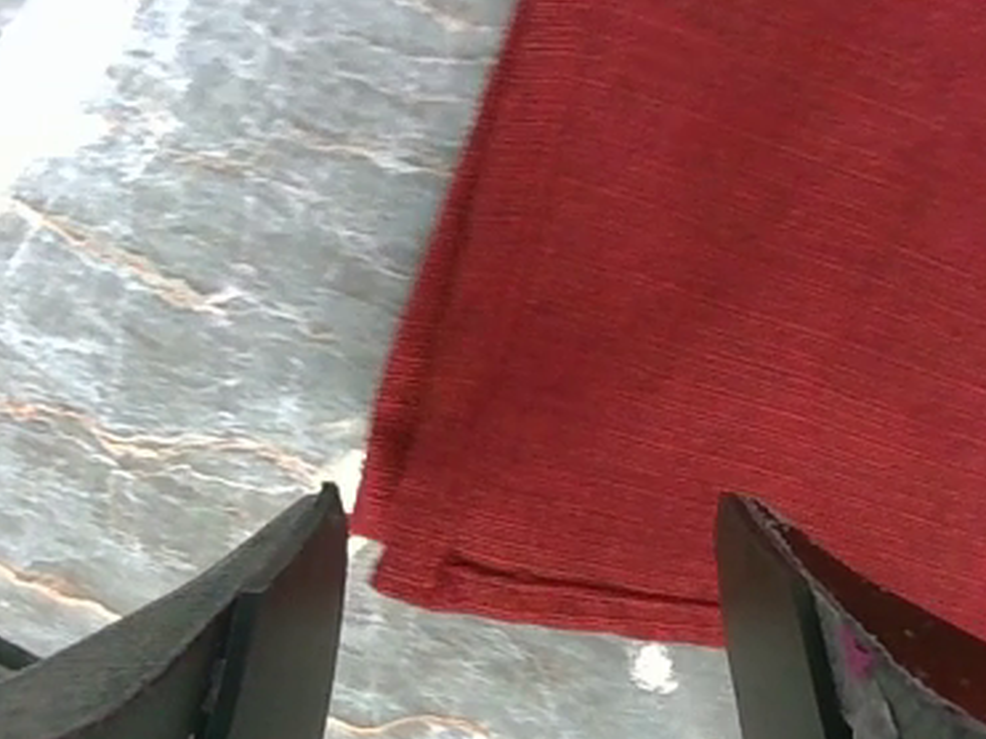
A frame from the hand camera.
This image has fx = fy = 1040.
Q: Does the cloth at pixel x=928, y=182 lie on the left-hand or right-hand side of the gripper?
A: Right
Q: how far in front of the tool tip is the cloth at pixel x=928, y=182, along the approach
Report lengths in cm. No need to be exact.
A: Around 5 centimetres
